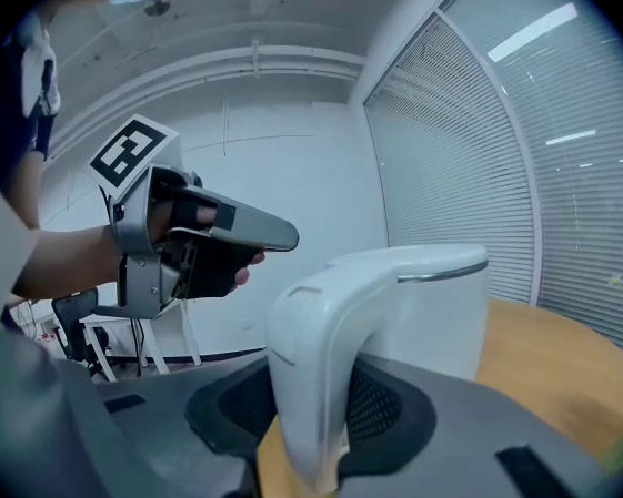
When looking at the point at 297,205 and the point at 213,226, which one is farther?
the point at 297,205

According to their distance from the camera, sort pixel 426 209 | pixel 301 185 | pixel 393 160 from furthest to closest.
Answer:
1. pixel 301 185
2. pixel 393 160
3. pixel 426 209

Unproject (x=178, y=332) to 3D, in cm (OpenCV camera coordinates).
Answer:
(-135.3, 81.2, 131.1)

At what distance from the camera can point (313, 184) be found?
1504 millimetres

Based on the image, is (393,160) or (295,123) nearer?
(393,160)

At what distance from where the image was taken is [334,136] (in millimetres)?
1550

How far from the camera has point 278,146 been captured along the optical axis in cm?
148.4

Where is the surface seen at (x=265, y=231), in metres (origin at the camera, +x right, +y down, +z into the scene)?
(-0.037, -0.015, 0.134)

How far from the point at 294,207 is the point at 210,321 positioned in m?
1.313

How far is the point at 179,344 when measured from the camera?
1306mm

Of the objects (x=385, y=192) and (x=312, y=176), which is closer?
(x=385, y=192)

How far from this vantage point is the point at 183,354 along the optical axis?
4.296 ft

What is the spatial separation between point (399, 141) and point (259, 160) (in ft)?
3.951

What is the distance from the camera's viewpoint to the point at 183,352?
4.299ft

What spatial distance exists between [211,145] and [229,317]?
1677mm

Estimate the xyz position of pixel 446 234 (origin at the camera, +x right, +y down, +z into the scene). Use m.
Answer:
(0.768, -0.094, 0.797)

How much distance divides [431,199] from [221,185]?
5.484 feet

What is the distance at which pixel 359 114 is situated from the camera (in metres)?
1.456

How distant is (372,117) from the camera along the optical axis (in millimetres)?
1305

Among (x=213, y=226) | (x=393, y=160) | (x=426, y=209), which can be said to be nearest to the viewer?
(x=213, y=226)

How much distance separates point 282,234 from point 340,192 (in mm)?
1504

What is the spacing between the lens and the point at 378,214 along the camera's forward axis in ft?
4.700

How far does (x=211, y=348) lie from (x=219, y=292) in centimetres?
175.8
